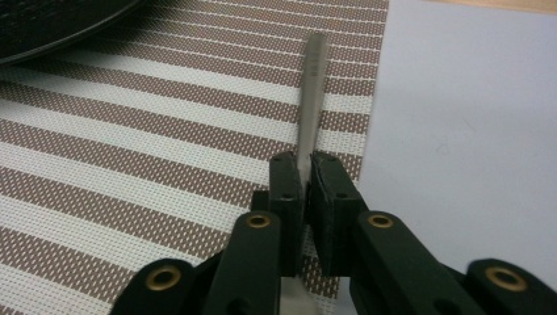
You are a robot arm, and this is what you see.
I'd like to know which is nearer the camera: the surface at (208, 223) or the surface at (389, 53).
Answer: the surface at (208, 223)
Depth estimate for the surface at (34, 210), please. In centimeters, please.
Answer: approximately 11.4 cm
Camera-to-surface at (476, 63) range? In centimeters, please.
Answer: approximately 15.2 cm
what is distance of the surface at (80, 54) to the camera
In centimeters, please.
Answer: approximately 16.5 cm
Guess how far the surface at (15, 164) is from the lens. In centimeters, please.
Answer: approximately 12.6 cm
Not the pixel distance, the real one: how far is the surface at (34, 210) from the surface at (80, 54)? In centimeters, please.
Answer: approximately 9.7 cm
